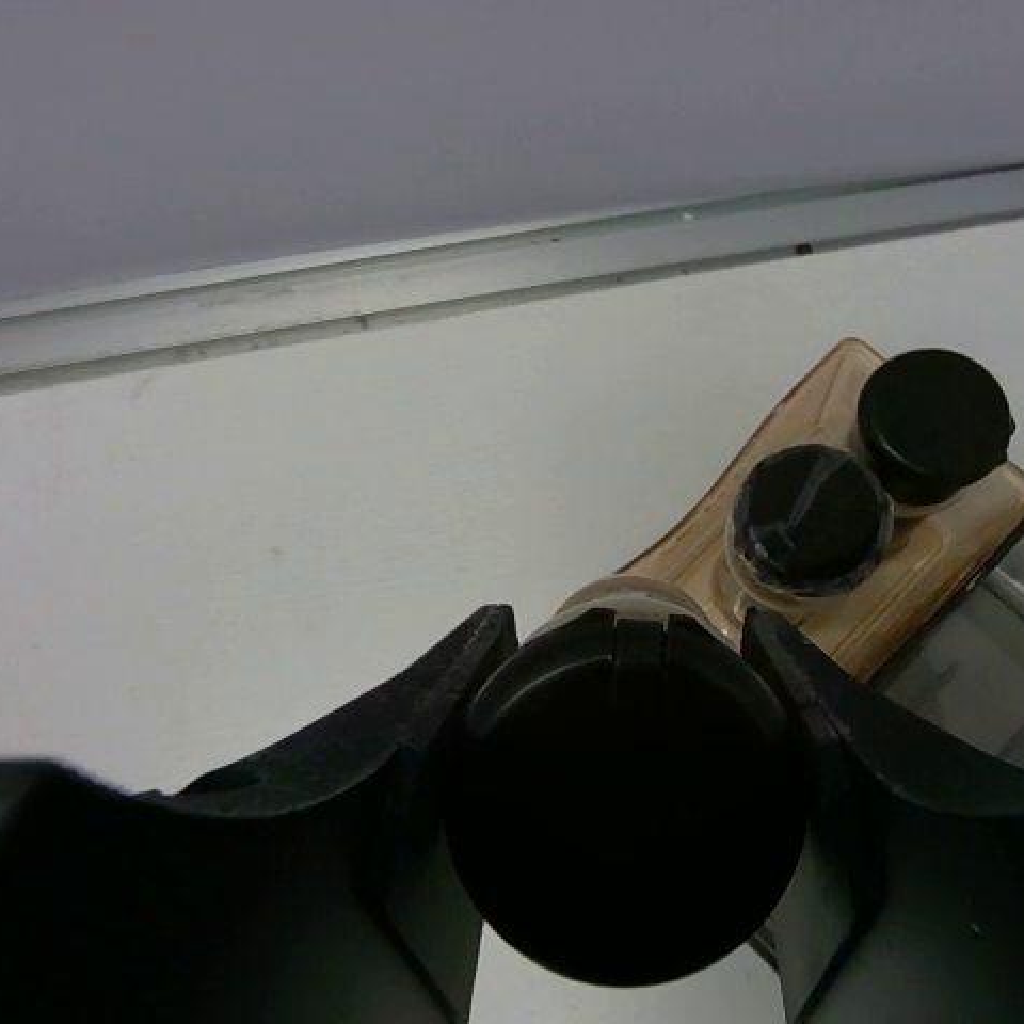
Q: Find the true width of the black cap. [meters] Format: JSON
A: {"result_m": 0.041}
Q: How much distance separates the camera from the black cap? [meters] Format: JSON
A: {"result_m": 0.093}
